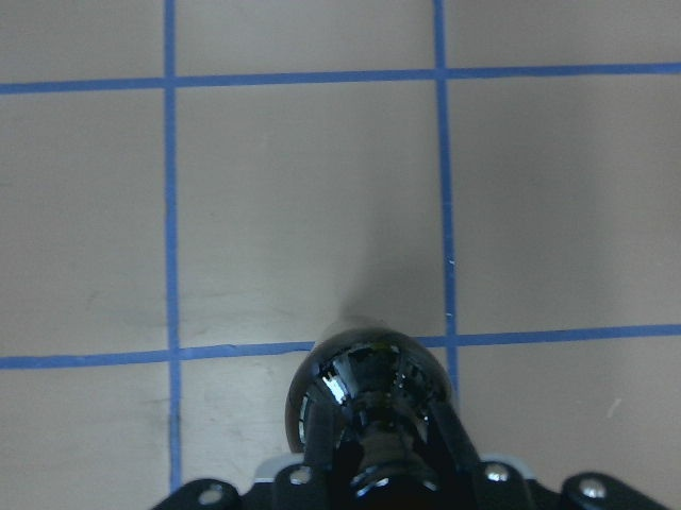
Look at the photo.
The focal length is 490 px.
Question: The point at <518, 317> is less than 20 centimetres from camera, true? Yes or no?
Answer: No.

Question: The point at <61, 358> is less than 20 centimetres from camera, true? Yes or no?
Answer: No.

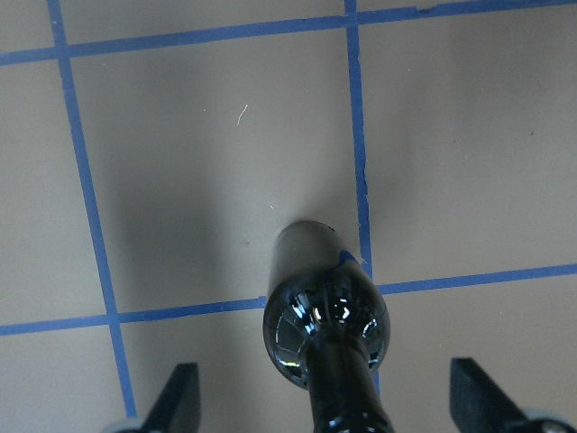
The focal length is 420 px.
Question: The point at <68, 353> is less than 70 centimetres from camera, true? Yes or no?
Answer: Yes.

Question: The point at <126, 133> is less than 70 centimetres from camera, true? Yes or no?
Answer: Yes.

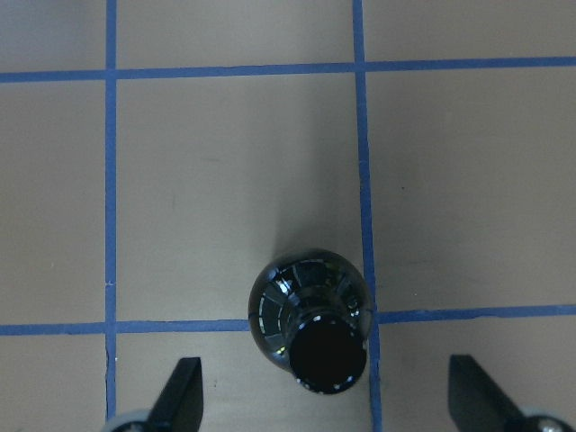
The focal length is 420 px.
Question: The point at <302, 395> is less than 60 centimetres from camera, true? Yes or no?
Answer: Yes.

Question: The point at <356, 397> is less than 86 centimetres from camera, true? Yes or no?
Answer: Yes.

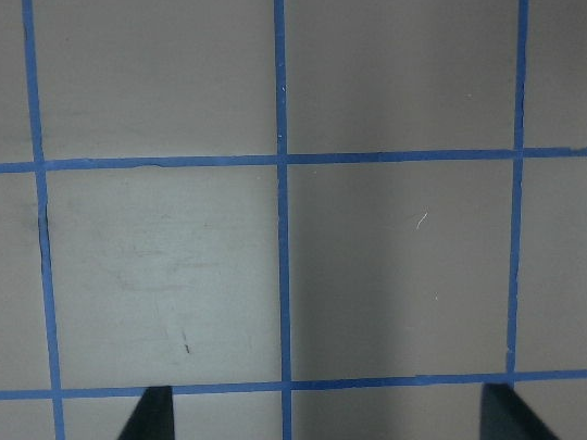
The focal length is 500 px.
Question: The point at <190, 360> is less than 30 centimetres from camera, true? Yes or no?
Answer: No.

Question: The point at <499, 256> is less than 30 centimetres from camera, true? Yes or no?
Answer: No.

